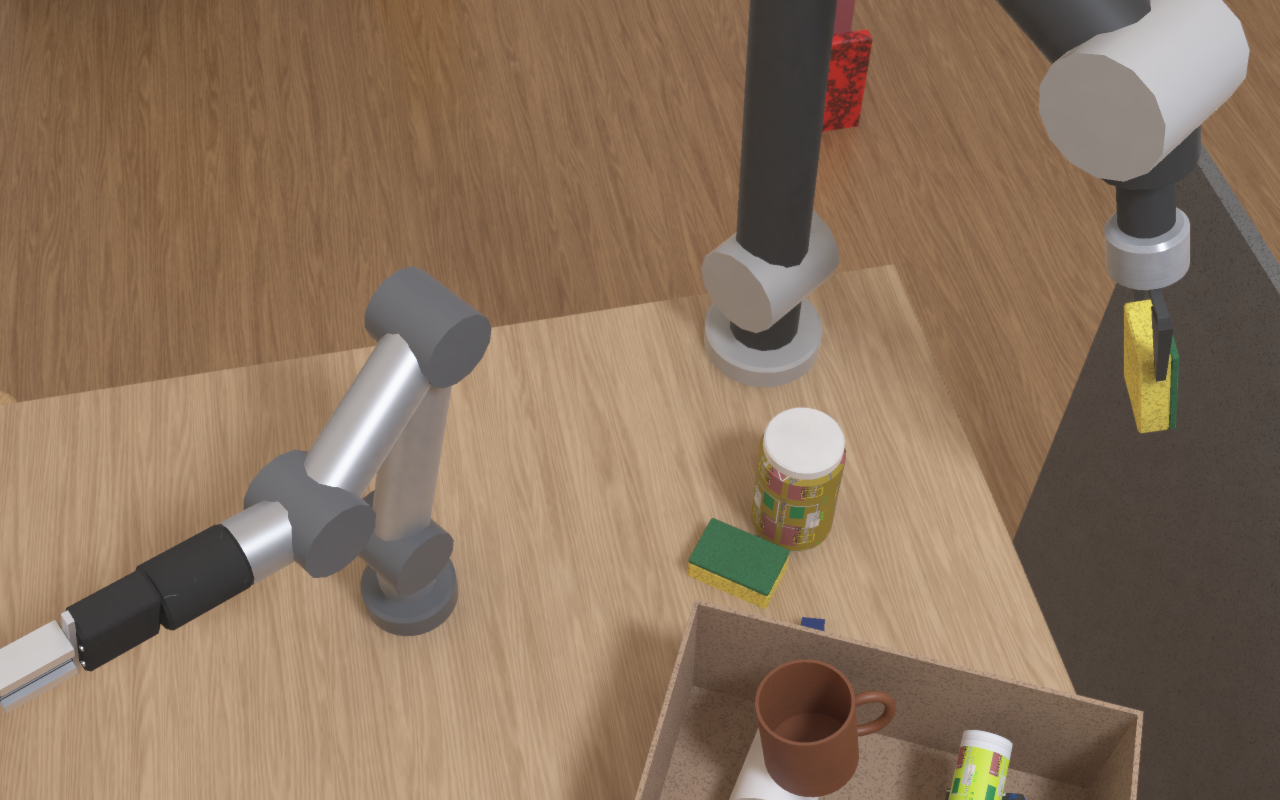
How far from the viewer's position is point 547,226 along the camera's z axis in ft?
9.86

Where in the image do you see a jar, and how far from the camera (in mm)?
[798, 478], 1423 mm

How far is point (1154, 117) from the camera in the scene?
100.8 cm

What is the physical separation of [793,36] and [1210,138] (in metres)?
2.19

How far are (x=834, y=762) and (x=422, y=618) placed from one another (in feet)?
1.47

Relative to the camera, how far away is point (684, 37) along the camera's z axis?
3.37 metres

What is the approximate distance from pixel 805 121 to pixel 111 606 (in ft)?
2.50

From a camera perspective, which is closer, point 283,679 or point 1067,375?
point 283,679

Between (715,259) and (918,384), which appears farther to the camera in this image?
(918,384)

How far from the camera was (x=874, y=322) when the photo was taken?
1726 mm

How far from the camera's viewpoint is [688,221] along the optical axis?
3.02 m

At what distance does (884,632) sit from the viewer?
4.852 feet

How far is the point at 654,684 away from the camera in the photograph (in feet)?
4.74

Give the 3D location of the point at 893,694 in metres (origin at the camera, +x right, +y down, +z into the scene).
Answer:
(0.235, 0.273, 1.337)

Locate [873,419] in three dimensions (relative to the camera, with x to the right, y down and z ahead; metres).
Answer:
(0.265, 0.022, 1.640)

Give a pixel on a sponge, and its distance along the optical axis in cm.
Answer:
(1141,372), 121.9 cm

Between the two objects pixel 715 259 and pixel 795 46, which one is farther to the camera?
pixel 715 259

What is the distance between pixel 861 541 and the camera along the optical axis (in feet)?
5.07

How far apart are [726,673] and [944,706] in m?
0.21
